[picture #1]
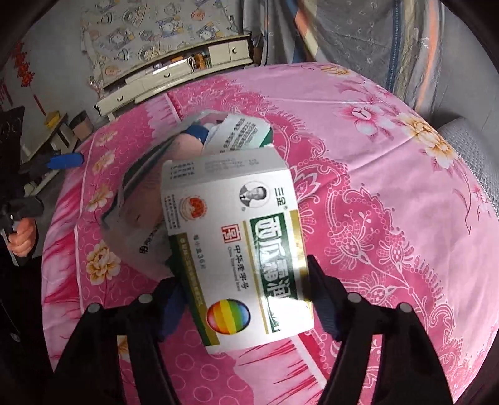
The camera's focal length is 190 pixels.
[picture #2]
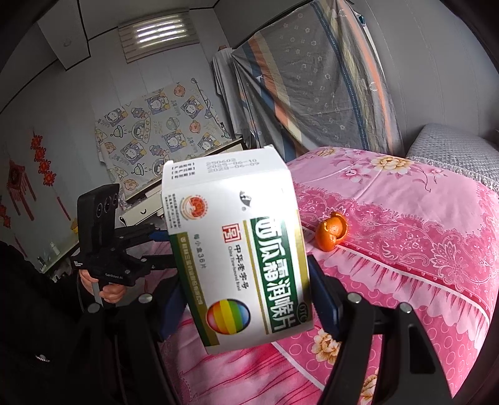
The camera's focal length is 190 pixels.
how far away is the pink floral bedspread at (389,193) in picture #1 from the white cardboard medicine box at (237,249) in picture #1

16.3 centimetres

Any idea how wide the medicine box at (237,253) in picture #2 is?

roughly 6.3 centimetres

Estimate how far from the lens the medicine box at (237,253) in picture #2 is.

Maybe 8.8 centimetres.

